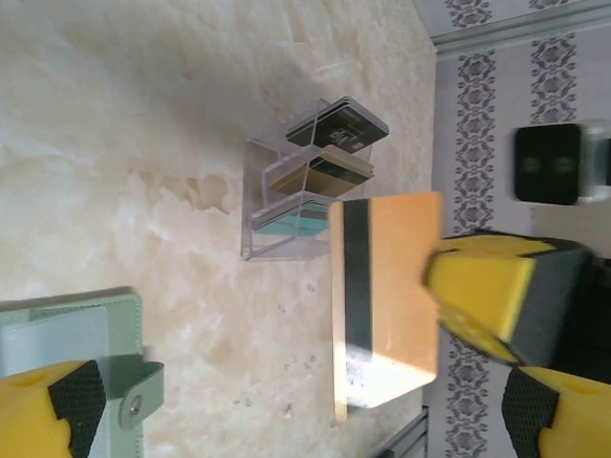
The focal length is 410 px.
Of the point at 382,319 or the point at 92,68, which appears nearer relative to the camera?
the point at 382,319

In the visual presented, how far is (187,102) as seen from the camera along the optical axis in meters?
0.268

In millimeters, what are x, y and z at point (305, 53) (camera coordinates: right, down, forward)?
(0, -168, 396)

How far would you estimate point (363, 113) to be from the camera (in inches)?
12.40

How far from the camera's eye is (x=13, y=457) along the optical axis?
6.6cm

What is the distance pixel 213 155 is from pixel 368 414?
40.6 centimetres

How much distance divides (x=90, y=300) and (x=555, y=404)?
0.665ft

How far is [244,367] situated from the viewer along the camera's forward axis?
12.50 inches

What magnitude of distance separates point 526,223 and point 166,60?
2.276ft

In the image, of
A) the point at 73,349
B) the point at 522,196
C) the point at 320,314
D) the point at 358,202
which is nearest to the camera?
the point at 358,202

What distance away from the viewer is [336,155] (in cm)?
30.3

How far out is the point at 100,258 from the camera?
0.706 ft

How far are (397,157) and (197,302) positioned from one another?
0.445 meters

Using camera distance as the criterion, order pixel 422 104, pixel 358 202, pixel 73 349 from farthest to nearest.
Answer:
pixel 422 104 → pixel 73 349 → pixel 358 202

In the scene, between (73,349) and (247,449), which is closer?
(73,349)

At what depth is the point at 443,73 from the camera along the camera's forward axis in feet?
2.839

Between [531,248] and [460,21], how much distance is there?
771mm

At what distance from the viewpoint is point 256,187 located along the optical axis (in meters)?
0.326

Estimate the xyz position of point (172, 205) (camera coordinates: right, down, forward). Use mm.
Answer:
(-83, -14, 257)

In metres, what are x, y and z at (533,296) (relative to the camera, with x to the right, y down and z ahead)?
(0.092, 0.027, 0.165)

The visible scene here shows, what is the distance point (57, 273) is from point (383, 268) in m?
0.154

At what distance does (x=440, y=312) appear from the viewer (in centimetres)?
18.5
